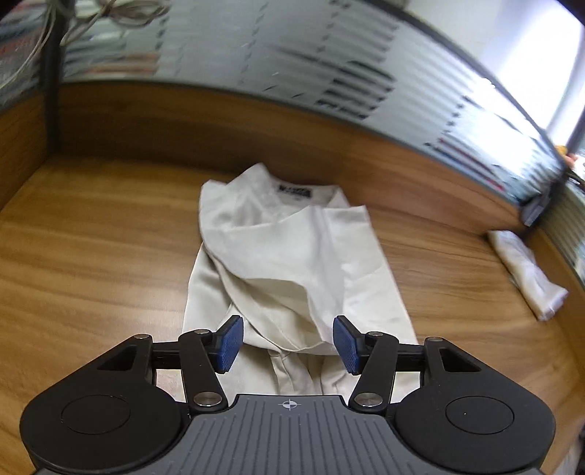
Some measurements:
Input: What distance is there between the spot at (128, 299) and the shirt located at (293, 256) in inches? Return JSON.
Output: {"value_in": 7.1}
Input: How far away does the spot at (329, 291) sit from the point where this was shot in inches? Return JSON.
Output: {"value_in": 11.5}
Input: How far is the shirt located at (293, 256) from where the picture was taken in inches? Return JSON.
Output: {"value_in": 11.9}
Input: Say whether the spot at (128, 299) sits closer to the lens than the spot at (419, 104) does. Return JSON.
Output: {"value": true}
